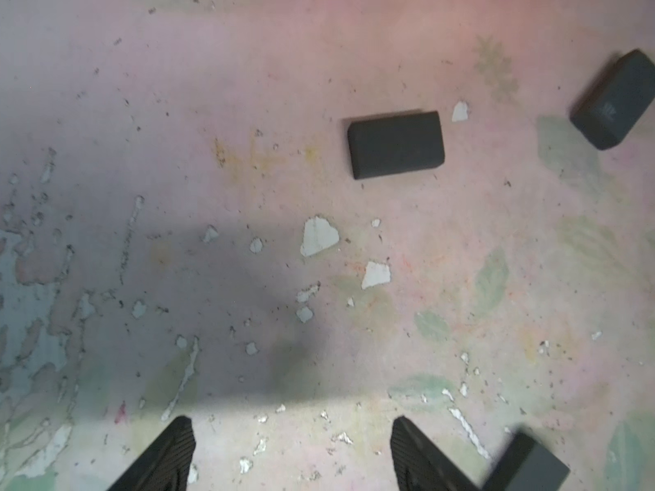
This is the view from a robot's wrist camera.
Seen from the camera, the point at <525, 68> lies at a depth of 16.6cm.
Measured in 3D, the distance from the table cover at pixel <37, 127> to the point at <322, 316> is 15.9cm.
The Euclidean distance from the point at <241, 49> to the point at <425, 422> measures 19.9cm.
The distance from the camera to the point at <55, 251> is 11.4cm.
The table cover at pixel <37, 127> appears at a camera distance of 11.5cm.
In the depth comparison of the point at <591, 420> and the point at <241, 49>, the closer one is the point at <241, 49>.
